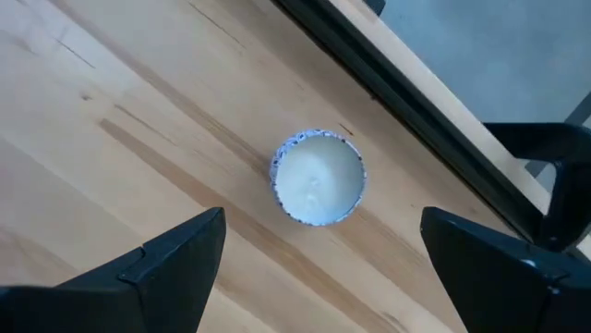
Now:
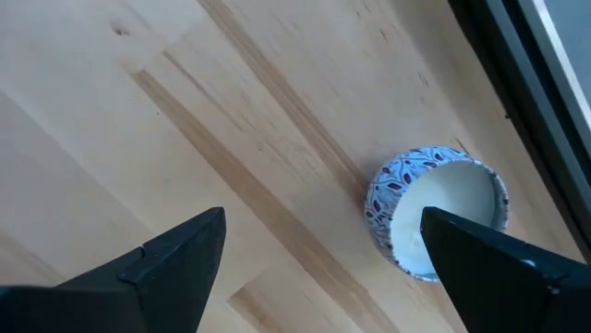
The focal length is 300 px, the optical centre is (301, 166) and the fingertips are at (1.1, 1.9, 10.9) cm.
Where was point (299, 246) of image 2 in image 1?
[236, 222]
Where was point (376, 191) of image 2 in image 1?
[270, 168]
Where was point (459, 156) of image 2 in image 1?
[316, 133]
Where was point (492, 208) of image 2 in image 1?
[358, 165]
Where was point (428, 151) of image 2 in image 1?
[298, 133]
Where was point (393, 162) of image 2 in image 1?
[280, 146]
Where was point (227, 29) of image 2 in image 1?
[152, 81]
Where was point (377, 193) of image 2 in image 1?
[269, 169]
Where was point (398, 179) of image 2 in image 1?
[277, 157]
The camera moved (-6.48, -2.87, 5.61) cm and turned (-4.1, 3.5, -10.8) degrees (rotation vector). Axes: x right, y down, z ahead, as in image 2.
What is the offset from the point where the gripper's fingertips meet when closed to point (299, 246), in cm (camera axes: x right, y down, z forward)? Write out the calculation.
Same point in image 1: (236, 222)
Lens distortion: small
Corrected for the turn = (236, 222) rotated by (4.1, -3.5, 10.8) degrees = (210, 186)
Disparity in x = 210 - 299 = -89 px
Pixels from centre = 210 - 301 = -91 px
Depth = (focal length * move right - pixels from centre * move ahead) / disparity = (300 * (-6.48) - (-91) * 5.61) / (-89) = (-1944 - (-510.51)) / (-89) = -1433.49 / (-89) = 16.1 cm
Right of the camera = (x - centre x) * depth / focal length = (299 - 301) * 16.1 / 300 = -0.1 cm
Down from the camera = (y - centre y) * depth / focal length = (246 - 166) * 16.1 / 300 = 4.3 cm
Offset = (right, down, depth) - fingertips = (-0.1, 4.3, 16.1) - (1.1, 1.9, 10.9) = (-1.2, 2.4, 5.2) cm
Between the fingers? no
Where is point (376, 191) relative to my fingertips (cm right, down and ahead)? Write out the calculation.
Same point in image 1: (270, 168)
Lens distortion: small
Corrected for the turn = (270, 168) rotated by (4.1, -3.5, 10.8) degrees = (254, 139)
Disparity in x = 254 - 376 = -122 px
Pixels from centre = 254 - 301 = -47 px
Depth = (focal length * move right - pixels from centre * move ahead) / disparity = (300 * (-6.48) - (-47) * 5.61) / (-122) = (-1944 - (-263.67)) / (-122) = -1680.33 / (-122) = 13.8 cm
Right of the camera = (x - centre x) * depth / focal length = (376 - 301) * 13.8 / 300 = 3.5 cm
Down from the camera = (y - centre y) * depth / focal length = (191 - 166) * 13.8 / 300 = 1.1 cm
Offset = (right, down, depth) - fingertips = (3.5, 1.1, 13.8) - (1.1, 1.9, 10.9) = (2.4, -0.8, 2.9) cm
Between the fingers? no
